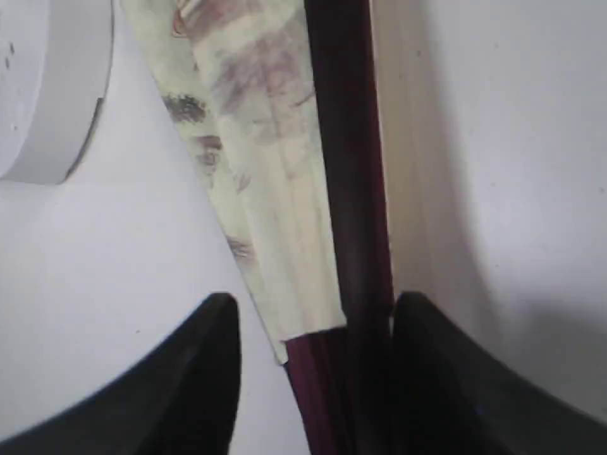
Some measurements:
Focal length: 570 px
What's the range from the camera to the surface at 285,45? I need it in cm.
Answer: 15 centimetres
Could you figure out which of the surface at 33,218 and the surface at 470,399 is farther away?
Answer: The surface at 33,218
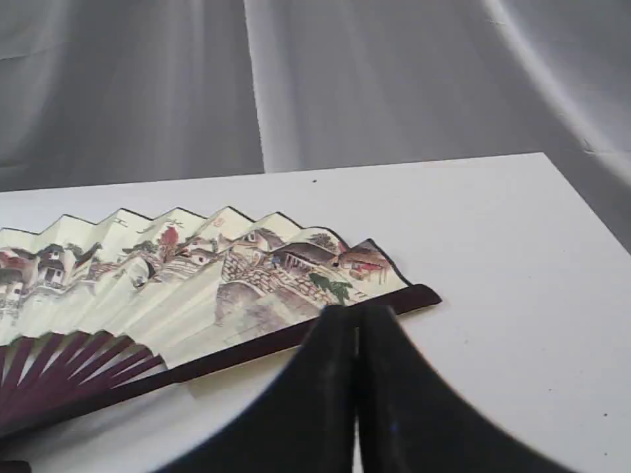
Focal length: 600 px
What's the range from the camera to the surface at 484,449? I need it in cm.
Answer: 7 centimetres
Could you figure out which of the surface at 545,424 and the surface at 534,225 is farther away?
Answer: The surface at 534,225
